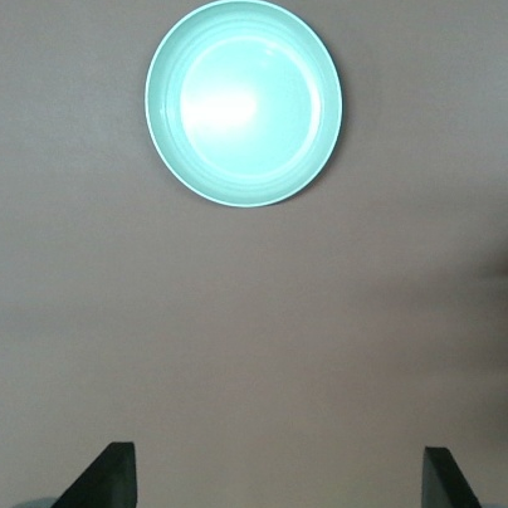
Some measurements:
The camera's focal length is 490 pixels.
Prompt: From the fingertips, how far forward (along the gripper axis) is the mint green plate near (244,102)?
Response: Moving straight along its axis, the tool tip reaches the level of the mint green plate near (244,102) after 36 cm.

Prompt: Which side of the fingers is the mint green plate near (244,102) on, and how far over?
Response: Compared with the fingertips, the mint green plate near (244,102) sits off to the side by 6 cm left.

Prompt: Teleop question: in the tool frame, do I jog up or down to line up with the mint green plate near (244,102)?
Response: To aim directly at the mint green plate near (244,102), the end effector must shift, in its own frame, up.

